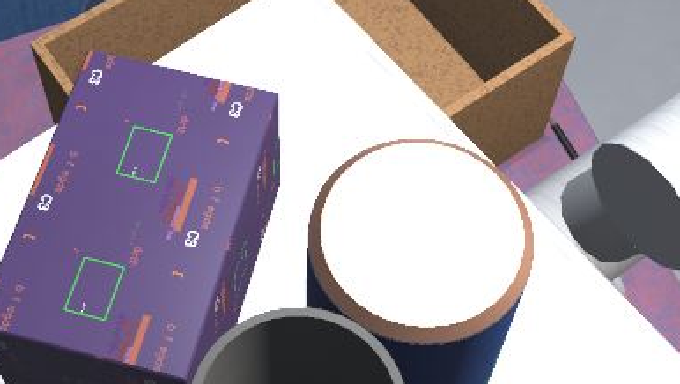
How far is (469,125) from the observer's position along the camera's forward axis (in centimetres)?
114.6

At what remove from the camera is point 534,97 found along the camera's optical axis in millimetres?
1193

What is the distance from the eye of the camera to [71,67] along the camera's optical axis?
1.172 metres

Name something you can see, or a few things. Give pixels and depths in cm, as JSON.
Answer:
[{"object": "can", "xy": [423, 266], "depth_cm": 43.2}, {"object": "box", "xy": [134, 243], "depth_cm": 47.1}]

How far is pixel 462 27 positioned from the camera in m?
1.290

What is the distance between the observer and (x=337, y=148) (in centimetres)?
57.7

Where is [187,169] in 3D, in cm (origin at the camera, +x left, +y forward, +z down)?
(5.5, 48.5, -0.8)

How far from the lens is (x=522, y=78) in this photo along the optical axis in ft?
3.731

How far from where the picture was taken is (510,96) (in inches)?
45.32

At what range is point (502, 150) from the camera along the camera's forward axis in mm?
1250
